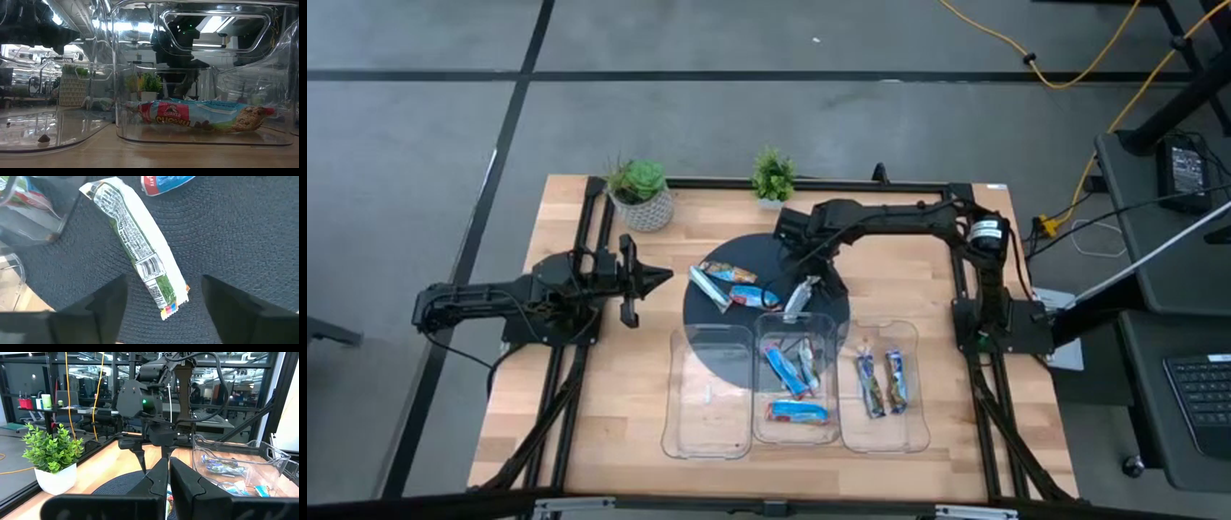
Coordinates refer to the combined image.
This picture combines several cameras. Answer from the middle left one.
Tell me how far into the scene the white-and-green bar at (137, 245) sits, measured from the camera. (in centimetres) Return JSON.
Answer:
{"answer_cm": 13.1}
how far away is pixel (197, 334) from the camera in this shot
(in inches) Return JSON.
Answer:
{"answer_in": 6.4}
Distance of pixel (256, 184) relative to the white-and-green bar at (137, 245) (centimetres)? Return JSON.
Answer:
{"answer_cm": 12.2}
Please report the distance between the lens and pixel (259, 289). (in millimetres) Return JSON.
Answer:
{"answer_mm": 152}
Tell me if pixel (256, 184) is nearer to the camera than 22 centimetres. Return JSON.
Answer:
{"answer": true}
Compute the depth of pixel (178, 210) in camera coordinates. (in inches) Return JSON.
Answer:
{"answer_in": 5.7}
